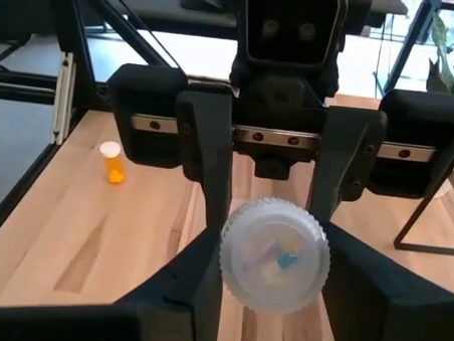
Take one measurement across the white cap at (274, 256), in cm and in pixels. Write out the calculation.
Actual size ≈ 3.1 cm
Edges: (274, 198), (274, 311)
Size in pixels = 311 − 198 = 113 px
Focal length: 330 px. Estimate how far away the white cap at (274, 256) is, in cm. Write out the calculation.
Depth = focal length × actual size ÷ size in pixels = 330 × 3.1 ÷ 113 = 9.1 cm
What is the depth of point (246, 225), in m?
0.089
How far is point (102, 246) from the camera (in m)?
0.403
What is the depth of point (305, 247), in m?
0.088
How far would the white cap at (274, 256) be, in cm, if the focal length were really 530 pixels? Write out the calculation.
Depth = focal length × actual size ÷ size in pixels = 530 × 3.1 ÷ 113 = 14.5 cm
